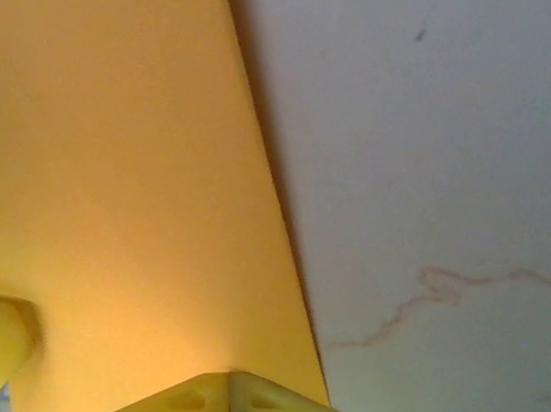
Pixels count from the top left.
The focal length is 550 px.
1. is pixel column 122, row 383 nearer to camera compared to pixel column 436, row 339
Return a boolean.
false
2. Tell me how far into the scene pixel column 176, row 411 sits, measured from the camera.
7.6 centimeters
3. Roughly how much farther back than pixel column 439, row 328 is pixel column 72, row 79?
3.2 centimeters
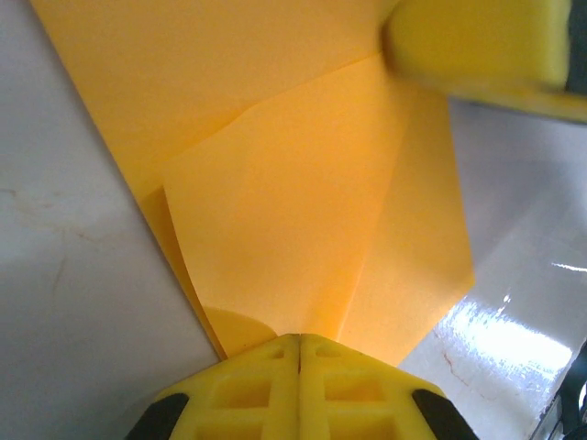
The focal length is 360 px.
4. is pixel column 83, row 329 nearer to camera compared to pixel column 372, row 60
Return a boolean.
true
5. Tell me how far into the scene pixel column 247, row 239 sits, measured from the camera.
8.2 centimeters
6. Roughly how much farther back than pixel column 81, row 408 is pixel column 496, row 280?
9.2 centimeters
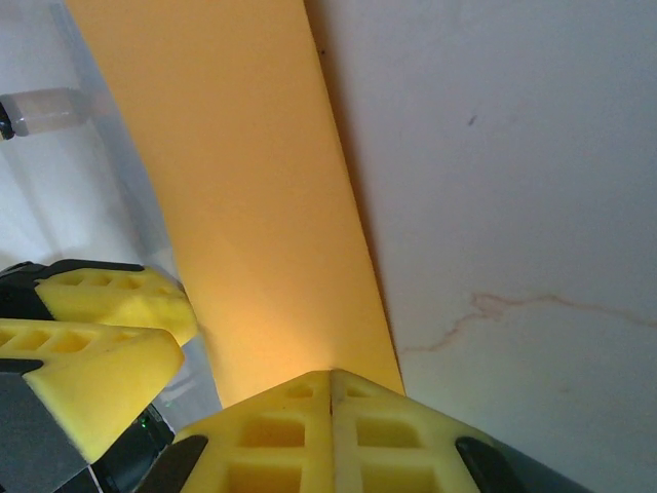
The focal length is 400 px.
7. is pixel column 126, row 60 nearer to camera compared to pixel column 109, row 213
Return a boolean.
true
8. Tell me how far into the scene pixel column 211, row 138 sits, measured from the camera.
9.2 centimeters
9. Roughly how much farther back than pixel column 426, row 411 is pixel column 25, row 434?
4.5 centimeters
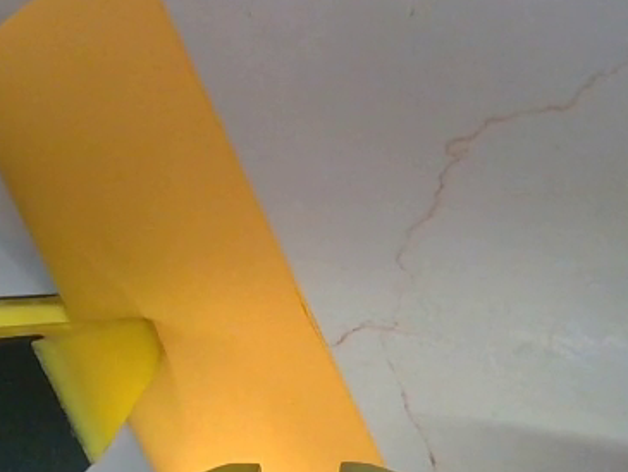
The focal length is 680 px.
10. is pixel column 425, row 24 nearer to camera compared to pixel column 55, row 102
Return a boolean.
true
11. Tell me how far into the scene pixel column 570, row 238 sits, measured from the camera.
11.1 centimeters
